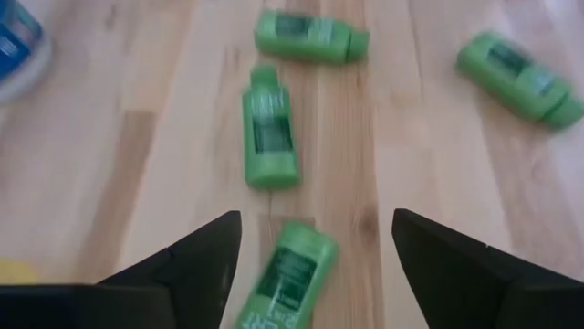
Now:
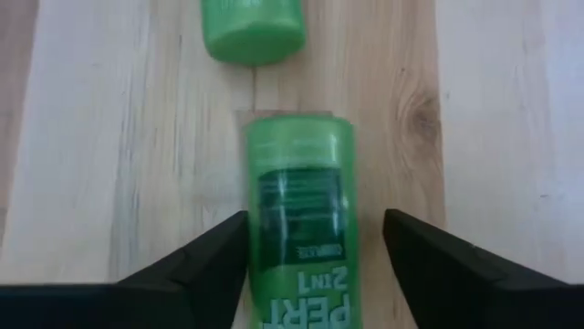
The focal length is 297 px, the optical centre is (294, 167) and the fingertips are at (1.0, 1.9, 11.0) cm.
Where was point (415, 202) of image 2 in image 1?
[363, 278]
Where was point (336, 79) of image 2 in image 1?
[317, 199]
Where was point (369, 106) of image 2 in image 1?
[336, 215]
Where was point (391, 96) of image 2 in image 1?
[349, 210]
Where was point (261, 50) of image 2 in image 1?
[276, 185]
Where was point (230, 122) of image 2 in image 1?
[255, 222]
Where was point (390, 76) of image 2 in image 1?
[349, 199]
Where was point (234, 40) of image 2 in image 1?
[262, 181]
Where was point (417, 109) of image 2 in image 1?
[365, 218]
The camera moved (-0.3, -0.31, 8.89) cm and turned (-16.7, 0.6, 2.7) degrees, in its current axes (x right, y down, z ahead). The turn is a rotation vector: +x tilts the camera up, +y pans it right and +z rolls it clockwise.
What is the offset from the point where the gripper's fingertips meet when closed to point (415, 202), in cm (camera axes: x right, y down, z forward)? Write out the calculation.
Match in image 1: (363, 278)
Lens distortion: small
Corrected for the turn = (363, 278) rotated by (16.7, -0.6, -2.7) degrees = (359, 184)
Parallax in x = 359 - 415 = -56 px
Pixels from centre = 359 - 294 = 65 px
Depth = (focal length × move right - pixels from centre × move ahead) / parallax = (297 × (-0.3) - 65 × 8.89) / (-56) = (-89.1 - 577.85) / (-56) = -666.95 / (-56) = 11.9 cm
Right of the camera = (x - centre x) × depth / focal length = (415 - 294) × 11.9 / 297 = 4.8 cm
Down from the camera = (y - centre y) × depth / focal length = (202 - 167) × 11.9 / 297 = 1.4 cm
Offset = (right, down, depth) - fingertips = (4.8, 1.4, 11.9) - (1.0, 1.9, 11.0) = (3.8, -0.5, 0.9) cm
Is that point where the fingertips would close? maybe
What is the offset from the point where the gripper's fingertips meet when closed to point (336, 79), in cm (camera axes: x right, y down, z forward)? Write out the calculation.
Match in image 1: (317, 199)
Lens distortion: small
Corrected for the turn = (317, 199) rotated by (16.7, -0.6, -2.7) degrees = (314, 111)
Parallax in y = 111 - 79 = 32 px
Pixels from centre = 111 - 167 = -56 px
Depth = (focal length × move down - pixels from centre × move ahead) / parallax = (297 × (-0.31) - (-56) × 8.89) / 32 = (-92.07 - (-497.84)) / 32 = 405.77 / 32 = 12.7 cm
Right of the camera = (x - centre x) × depth / focal length = (336 - 294) × 12.7 / 297 = 1.8 cm
Down from the camera = (y - centre y) × depth / focal length = (79 - 167) × 12.7 / 297 = -3.8 cm
Offset = (right, down, depth) - fingertips = (1.8, -3.8, 12.7) - (1.0, 1.9, 11.0) = (0.8, -5.7, 1.7) cm
Is that point where the fingertips would close? no
